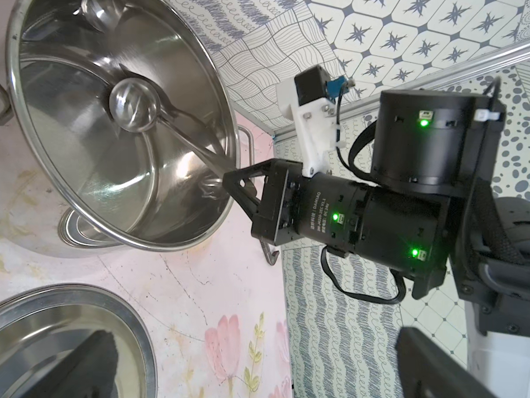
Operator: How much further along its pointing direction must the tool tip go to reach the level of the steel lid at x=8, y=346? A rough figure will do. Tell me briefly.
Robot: Approximately 12 cm.
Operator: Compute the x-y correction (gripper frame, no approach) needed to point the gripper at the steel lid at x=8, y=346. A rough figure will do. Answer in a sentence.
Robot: You'd move 24 cm left and 18 cm down.
